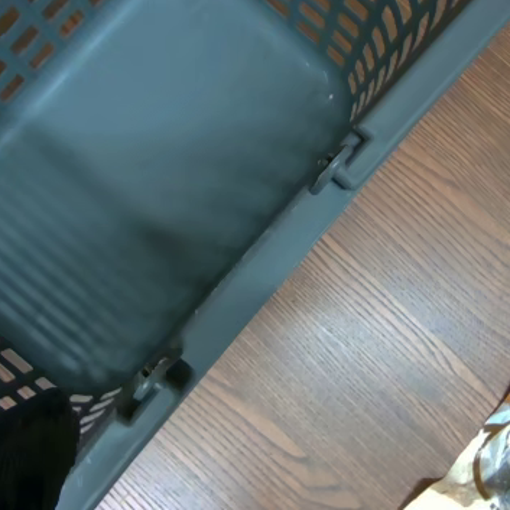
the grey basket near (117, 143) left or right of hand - left
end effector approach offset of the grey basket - 0.33 m
